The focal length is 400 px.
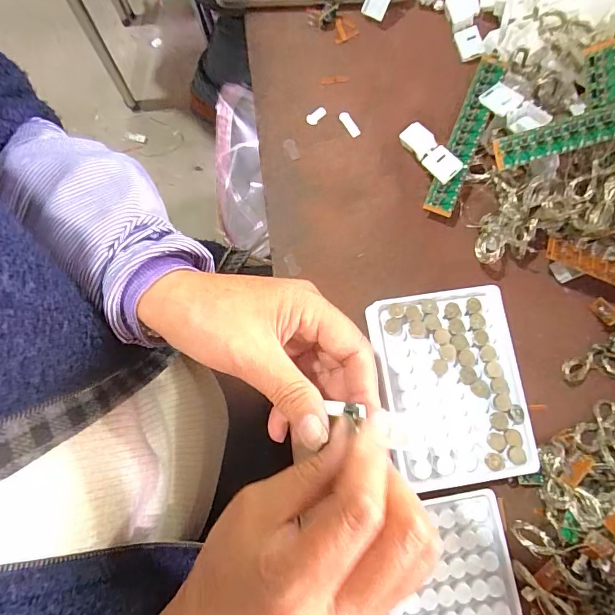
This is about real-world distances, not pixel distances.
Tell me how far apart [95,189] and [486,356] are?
0.283 meters

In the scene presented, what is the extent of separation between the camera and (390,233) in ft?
1.060

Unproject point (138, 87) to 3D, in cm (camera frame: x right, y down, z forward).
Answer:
(-50.5, -65.6, 120.0)

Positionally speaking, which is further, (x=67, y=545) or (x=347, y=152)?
(x=347, y=152)

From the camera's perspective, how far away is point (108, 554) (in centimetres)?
23.5

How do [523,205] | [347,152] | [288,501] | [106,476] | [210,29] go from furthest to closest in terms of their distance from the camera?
[210,29]
[347,152]
[523,205]
[106,476]
[288,501]

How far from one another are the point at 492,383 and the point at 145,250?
0.246 metres

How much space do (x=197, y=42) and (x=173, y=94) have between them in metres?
0.228

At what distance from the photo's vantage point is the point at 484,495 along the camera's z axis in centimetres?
28.4

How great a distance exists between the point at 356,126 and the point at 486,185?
0.116 meters

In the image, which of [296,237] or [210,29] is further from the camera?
[210,29]

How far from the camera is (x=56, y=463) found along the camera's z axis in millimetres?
229

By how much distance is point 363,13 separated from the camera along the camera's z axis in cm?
34.9

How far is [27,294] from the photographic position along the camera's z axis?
196 mm

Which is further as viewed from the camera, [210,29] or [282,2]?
[210,29]

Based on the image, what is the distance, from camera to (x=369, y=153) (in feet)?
1.088

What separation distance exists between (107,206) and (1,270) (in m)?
0.079

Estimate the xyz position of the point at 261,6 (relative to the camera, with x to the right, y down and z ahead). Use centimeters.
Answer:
(-4.0, -26.1, 34.9)

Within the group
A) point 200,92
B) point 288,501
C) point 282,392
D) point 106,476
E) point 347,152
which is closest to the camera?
point 288,501

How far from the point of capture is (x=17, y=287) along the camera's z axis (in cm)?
19.2

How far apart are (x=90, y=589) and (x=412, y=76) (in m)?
0.427

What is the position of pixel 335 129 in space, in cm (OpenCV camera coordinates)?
(2.3, -14.9, 33.5)

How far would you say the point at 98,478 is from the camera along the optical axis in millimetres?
247
